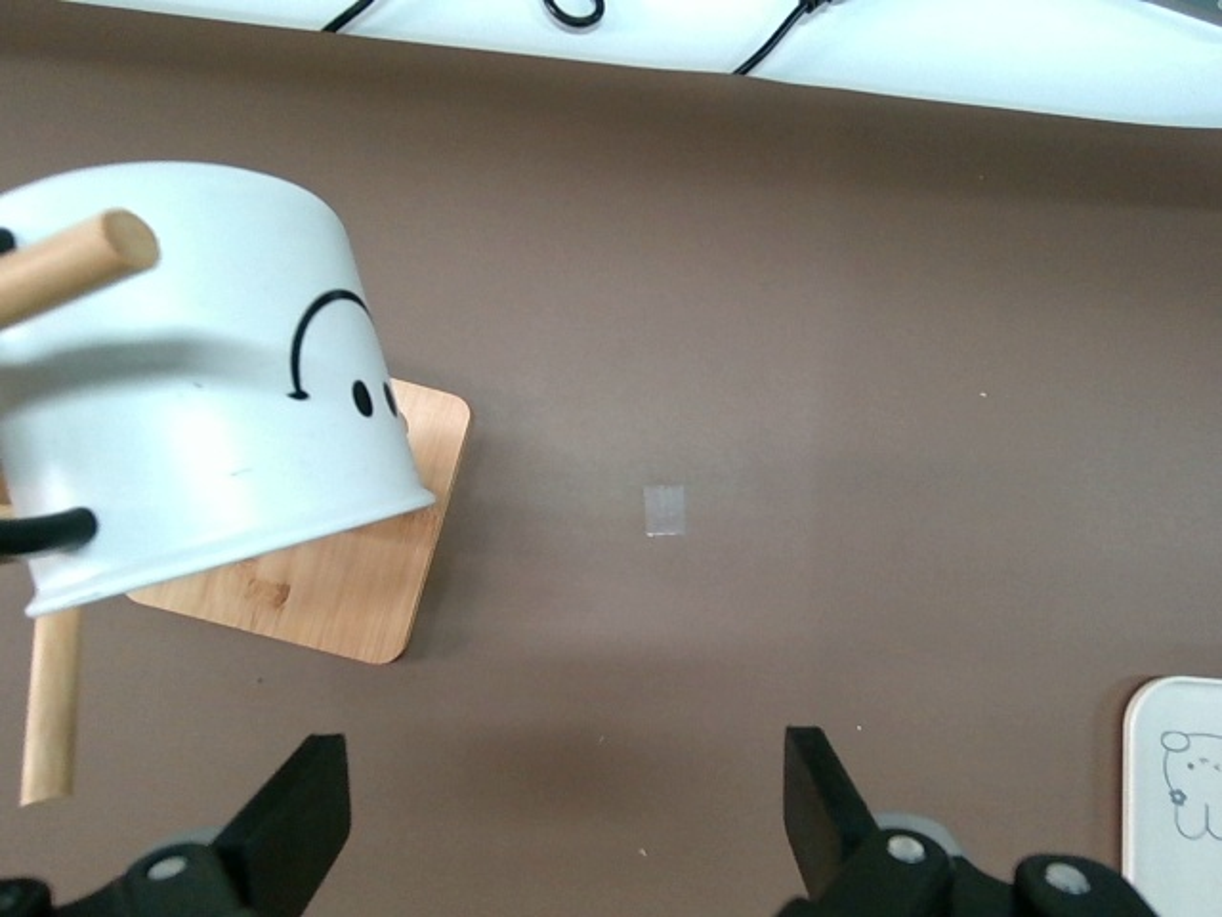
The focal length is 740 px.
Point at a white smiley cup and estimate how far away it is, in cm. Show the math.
Position in the image: (201, 402)
Opposite edges: (117, 164), (229, 561)
Apparent size = sqrt((229 - 117)**2 + (561 - 164)**2) = 412 px
Physical size ~ 8.7 cm
Depth = focal length * physical size / apparent size = 740 * 8.7 / 412 = 15.6 cm
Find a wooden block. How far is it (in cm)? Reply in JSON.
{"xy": [340, 593], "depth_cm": 41.9}
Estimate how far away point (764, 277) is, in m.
0.466
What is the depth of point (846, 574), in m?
0.450
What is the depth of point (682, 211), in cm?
46.7
